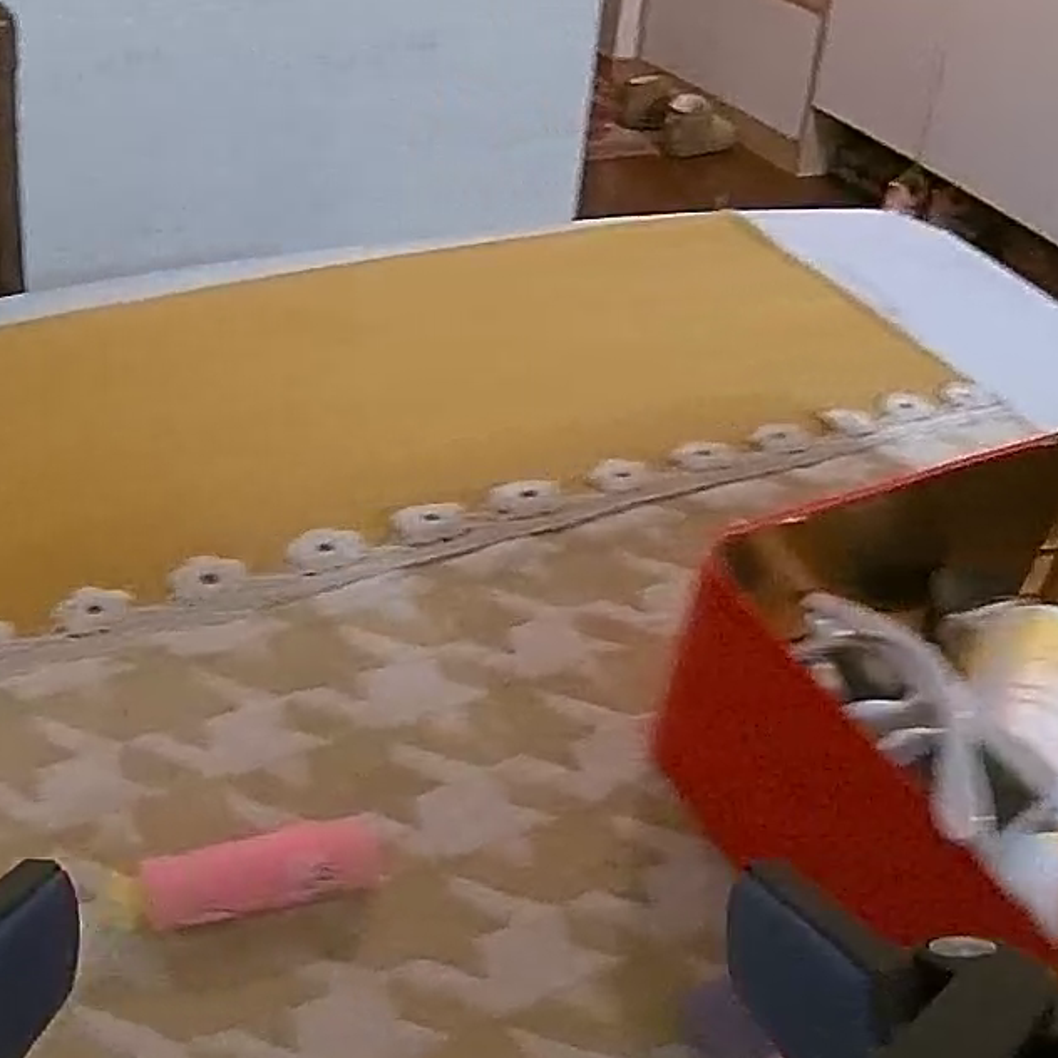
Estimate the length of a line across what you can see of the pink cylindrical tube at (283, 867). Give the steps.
Actual size ≈ 5.5 cm
Endpoints: (145, 900), (380, 845)
Apparent size = √((380 − 145)² + (900 − 845)²) = 241 px
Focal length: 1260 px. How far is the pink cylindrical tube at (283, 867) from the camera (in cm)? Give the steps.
Depth = focal length × actual size / apparent size = 1260 × 5.5 / 241 = 28.8 cm
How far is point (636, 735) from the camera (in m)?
0.329
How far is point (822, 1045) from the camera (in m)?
0.108
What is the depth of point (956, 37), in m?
2.130
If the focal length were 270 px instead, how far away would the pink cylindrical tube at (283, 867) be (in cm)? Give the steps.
Depth = focal length × actual size / apparent size = 270 × 5.5 / 241 = 6.2 cm
